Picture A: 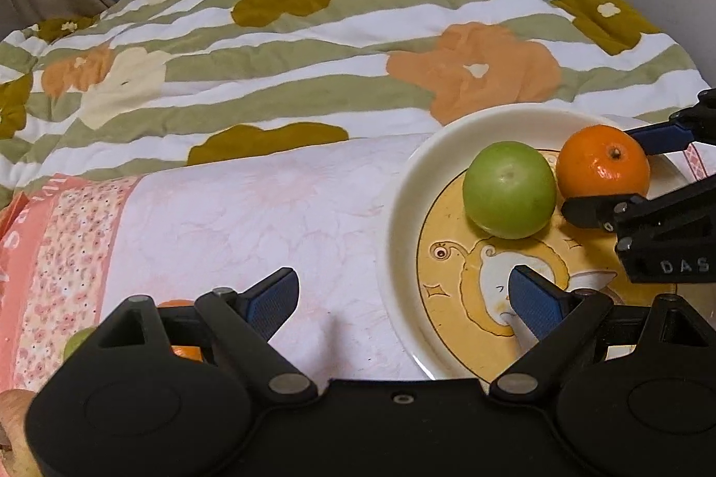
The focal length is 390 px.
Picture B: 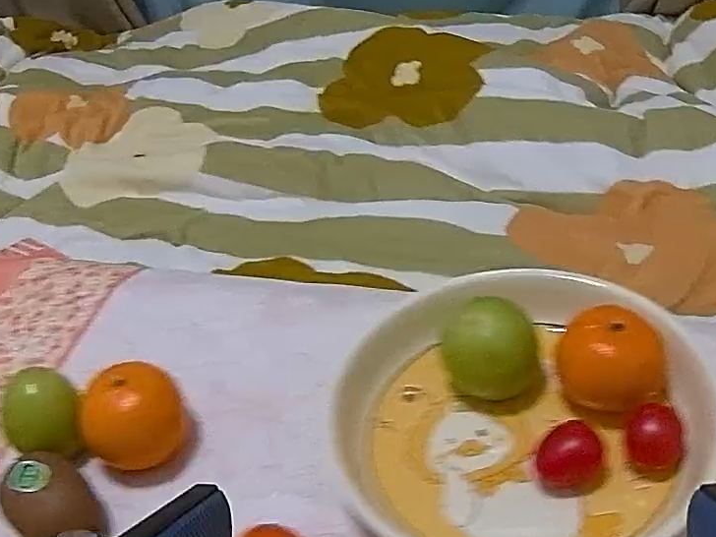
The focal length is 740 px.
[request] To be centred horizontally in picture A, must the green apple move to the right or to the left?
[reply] left
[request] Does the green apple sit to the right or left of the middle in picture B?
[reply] right
